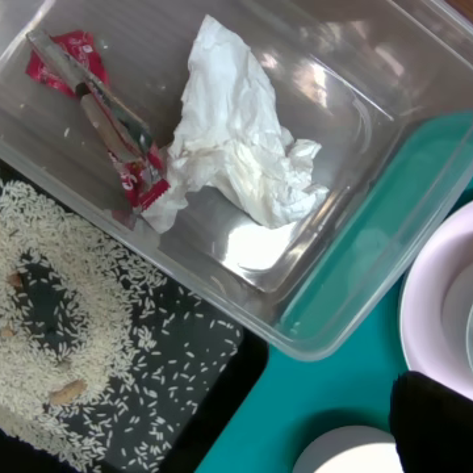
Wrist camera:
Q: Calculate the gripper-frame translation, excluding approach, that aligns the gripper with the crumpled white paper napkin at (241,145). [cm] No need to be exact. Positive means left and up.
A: (-3, 1)
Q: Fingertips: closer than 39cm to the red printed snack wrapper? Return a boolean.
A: True
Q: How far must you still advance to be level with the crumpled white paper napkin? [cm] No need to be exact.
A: 19
